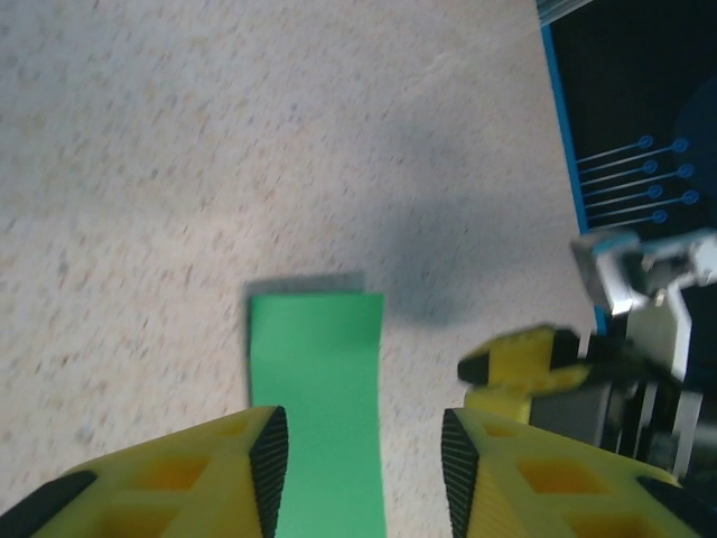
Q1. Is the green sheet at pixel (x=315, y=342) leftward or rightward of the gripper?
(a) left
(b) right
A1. a

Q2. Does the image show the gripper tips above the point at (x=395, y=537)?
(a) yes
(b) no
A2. a

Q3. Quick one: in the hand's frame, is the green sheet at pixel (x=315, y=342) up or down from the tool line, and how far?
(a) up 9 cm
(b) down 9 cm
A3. b

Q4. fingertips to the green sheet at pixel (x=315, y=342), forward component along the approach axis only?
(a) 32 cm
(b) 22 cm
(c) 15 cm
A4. c

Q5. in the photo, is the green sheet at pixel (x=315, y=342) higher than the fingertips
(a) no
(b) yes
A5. b

